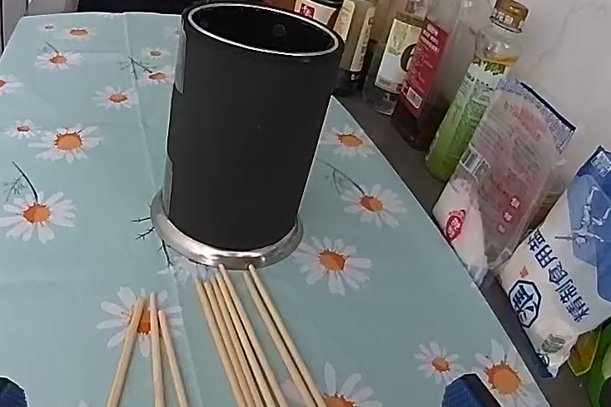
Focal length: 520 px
the black cylindrical utensil holder physical width - 3.9 inches
the black cylindrical utensil holder max extent - 7.7 inches
the daisy-patterned cloth vs the black cylindrical utensil holder nearer camera - The black cylindrical utensil holder
lens-to-chopstick at (128, 340) distance - 12.2 inches
